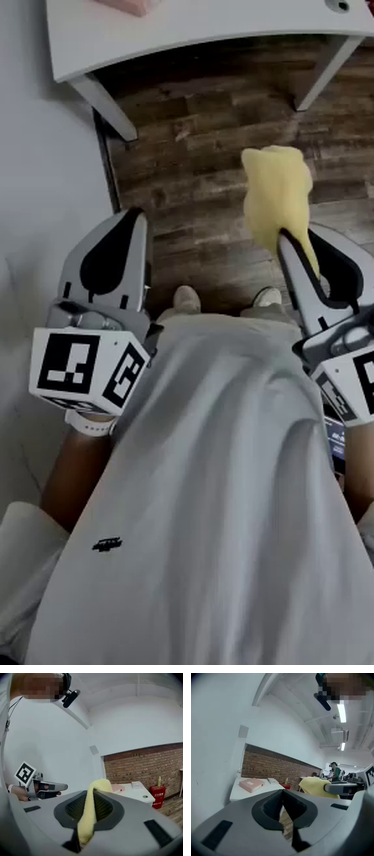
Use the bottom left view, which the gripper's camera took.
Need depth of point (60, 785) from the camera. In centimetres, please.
17.6 centimetres.
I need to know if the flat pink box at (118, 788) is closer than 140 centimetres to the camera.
Yes.
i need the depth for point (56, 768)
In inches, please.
Roughly 18.3 inches from the viewpoint.
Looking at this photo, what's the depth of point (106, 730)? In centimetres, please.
Its depth is about 116.0 centimetres.
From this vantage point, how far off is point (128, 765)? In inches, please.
Depth: 43.9 inches.
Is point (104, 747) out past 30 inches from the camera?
Yes.
